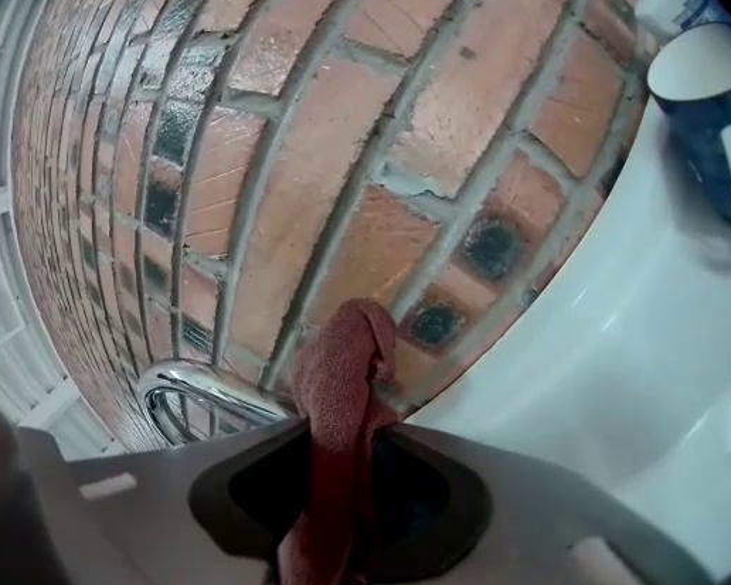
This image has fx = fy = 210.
Point to the cloth, then give the depth in cm. It may not be in the frame, in which case answer "N/A".
[340, 395], 8.6 cm
Give a pixel on the faucet, and its distance along the optical axis in cm. It may not be in the frame, in which case answer "N/A".
[197, 393], 9.5 cm
Need depth of pixel [224, 174] from the camera.
12.3 cm
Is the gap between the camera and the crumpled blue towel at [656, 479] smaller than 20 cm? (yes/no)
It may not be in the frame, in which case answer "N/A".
N/A
At what distance from the camera does pixel [437, 316] appear?
14.4 cm
